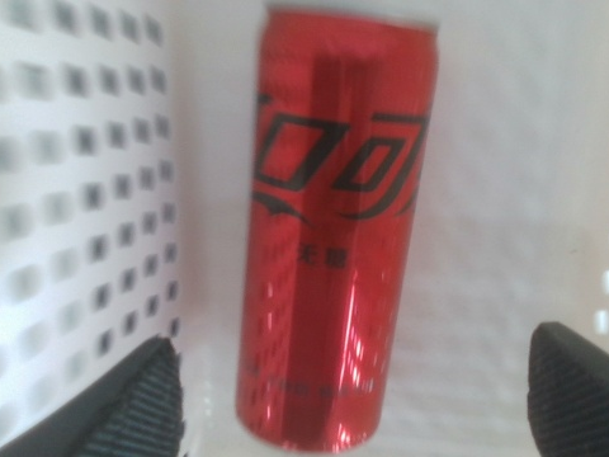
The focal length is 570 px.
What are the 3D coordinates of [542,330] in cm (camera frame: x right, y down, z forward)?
(4.7, 2.0, 11.0)

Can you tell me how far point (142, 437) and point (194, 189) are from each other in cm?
14.4

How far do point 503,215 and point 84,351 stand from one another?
0.511ft

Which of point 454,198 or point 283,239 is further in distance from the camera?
point 454,198

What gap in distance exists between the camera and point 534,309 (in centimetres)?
22.7

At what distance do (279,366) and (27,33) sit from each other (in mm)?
114

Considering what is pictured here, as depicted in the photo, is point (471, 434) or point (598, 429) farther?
point (471, 434)

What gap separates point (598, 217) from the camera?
0.21 m

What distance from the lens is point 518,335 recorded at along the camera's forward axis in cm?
23.0

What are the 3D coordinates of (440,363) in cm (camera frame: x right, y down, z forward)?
(5.8, 5.7, 23.9)

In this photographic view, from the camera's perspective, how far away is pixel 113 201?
0.615 feet

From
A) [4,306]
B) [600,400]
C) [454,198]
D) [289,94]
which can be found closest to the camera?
[600,400]

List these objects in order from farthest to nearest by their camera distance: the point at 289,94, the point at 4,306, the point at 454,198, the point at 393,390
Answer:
the point at 393,390, the point at 454,198, the point at 289,94, the point at 4,306

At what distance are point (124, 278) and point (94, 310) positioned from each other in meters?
0.02

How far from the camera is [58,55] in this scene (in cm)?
15.7

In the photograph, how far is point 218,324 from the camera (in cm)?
24.9

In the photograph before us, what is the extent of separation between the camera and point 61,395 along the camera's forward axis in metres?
0.17

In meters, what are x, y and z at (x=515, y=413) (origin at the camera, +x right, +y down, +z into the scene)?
(0.089, 0.078, 0.237)

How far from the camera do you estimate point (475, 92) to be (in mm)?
214

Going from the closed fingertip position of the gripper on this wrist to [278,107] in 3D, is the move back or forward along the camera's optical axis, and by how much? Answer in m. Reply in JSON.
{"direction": "forward", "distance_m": 0.049}

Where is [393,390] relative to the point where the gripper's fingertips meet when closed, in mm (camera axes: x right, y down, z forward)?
(26, 41, 128)

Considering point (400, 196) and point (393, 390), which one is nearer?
point (400, 196)

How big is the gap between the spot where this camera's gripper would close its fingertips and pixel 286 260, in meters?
0.06

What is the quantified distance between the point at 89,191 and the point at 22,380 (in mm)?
55

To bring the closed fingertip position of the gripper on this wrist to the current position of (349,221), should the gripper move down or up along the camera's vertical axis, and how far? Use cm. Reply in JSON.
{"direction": "up", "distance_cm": 3.1}

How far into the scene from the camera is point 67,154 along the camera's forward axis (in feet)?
0.53

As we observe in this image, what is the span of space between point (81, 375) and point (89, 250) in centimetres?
3.6
